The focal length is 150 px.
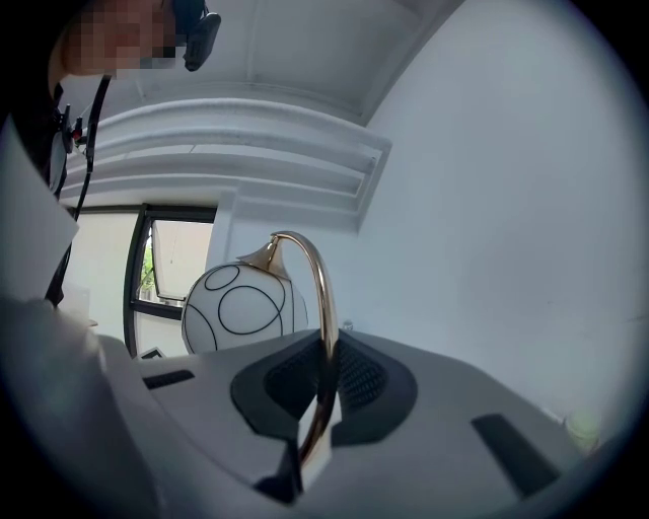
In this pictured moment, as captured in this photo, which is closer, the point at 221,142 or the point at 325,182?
the point at 221,142

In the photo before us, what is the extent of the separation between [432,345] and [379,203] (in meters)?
0.822

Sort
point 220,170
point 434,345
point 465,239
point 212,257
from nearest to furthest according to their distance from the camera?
point 465,239, point 434,345, point 212,257, point 220,170

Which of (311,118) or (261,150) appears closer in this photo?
(311,118)

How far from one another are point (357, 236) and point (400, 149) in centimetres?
67.4

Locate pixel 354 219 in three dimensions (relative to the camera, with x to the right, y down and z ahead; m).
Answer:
(0.230, -0.306, 1.220)

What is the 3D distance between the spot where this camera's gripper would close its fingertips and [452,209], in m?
0.638

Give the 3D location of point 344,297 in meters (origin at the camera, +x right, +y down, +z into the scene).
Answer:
(0.129, 0.294, 1.078)

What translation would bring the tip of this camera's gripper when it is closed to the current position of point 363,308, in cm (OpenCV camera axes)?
(26.4, 30.6, 90.5)

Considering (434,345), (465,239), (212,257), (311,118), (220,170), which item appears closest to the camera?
(465,239)

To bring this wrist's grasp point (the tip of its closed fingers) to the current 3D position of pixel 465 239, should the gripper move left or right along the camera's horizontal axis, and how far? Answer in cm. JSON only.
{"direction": "right", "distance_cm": 48.2}

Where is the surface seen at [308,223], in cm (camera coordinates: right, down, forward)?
(-12.9, -24.4, 110.1)

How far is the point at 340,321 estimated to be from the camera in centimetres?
103.7

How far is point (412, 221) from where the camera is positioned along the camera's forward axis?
2.181 ft

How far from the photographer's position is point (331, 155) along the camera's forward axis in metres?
0.926

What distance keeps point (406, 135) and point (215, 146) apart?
122.1 centimetres

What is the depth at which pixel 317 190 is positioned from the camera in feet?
3.842

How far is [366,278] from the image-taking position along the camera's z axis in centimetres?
101.3

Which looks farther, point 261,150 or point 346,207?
point 346,207

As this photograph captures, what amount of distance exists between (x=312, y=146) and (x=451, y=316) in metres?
1.154

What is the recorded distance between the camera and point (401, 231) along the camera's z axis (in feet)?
2.415

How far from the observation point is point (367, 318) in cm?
95.5

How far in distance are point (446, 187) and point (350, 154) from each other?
2.267 feet

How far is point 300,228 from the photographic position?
1076 mm

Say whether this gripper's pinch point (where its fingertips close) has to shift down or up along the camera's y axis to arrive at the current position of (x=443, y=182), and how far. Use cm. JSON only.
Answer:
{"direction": "up", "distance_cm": 34.9}

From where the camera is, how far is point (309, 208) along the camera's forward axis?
112.4cm

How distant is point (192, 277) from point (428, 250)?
5.187 ft
